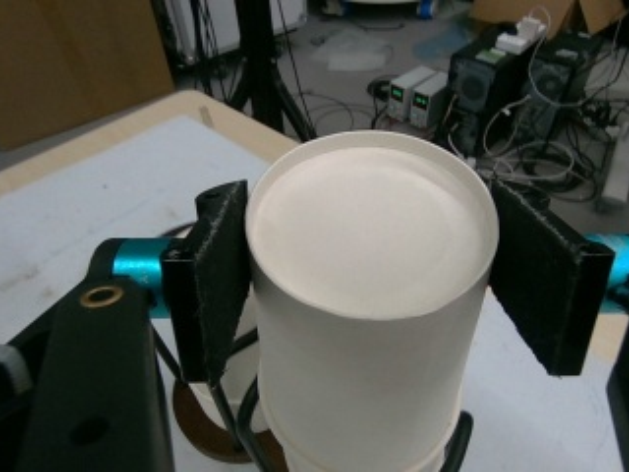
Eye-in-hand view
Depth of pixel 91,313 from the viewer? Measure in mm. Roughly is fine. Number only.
67

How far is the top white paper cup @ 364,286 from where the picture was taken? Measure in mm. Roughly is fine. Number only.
85

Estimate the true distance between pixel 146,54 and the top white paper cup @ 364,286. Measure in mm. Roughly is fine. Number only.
2000

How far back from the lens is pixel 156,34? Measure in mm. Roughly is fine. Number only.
1775

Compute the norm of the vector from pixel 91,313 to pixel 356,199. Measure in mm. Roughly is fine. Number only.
61

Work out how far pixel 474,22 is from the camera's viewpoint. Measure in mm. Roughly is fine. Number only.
2546

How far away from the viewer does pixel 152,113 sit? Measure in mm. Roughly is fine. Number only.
639

